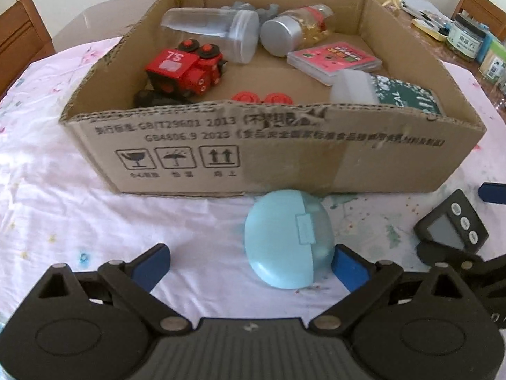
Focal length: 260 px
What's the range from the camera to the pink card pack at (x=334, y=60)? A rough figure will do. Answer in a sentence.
In this image, the depth of the pink card pack at (x=334, y=60) is roughly 0.21 meters.
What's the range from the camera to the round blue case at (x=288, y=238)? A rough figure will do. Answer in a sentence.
In this image, the depth of the round blue case at (x=288, y=238) is roughly 0.13 meters.
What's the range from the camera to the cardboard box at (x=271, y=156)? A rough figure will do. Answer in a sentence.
In this image, the depth of the cardboard box at (x=271, y=156) is roughly 0.13 meters.
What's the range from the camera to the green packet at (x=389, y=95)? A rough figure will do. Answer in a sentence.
In this image, the depth of the green packet at (x=389, y=95) is roughly 0.15 meters.
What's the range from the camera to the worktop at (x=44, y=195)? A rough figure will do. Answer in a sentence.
In this image, the depth of the worktop at (x=44, y=195) is roughly 0.17 meters.
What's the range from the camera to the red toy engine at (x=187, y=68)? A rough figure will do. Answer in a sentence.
In this image, the depth of the red toy engine at (x=187, y=68) is roughly 0.18 meters.
